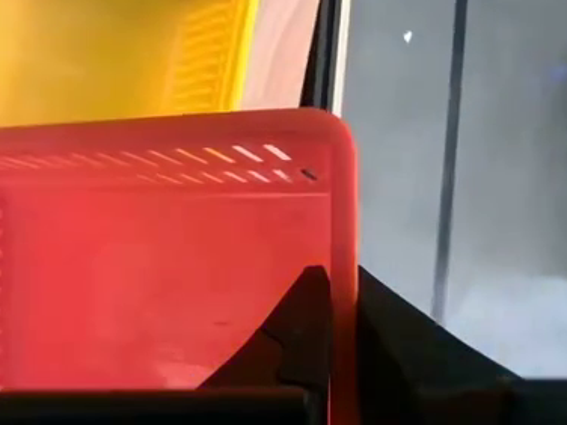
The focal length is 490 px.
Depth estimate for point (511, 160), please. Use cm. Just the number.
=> 207.8
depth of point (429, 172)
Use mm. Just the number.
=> 1776
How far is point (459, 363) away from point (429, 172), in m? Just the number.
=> 1.794
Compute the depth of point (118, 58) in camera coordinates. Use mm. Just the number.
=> 278
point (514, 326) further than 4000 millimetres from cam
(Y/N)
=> N
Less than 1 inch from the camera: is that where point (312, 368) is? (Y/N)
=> N
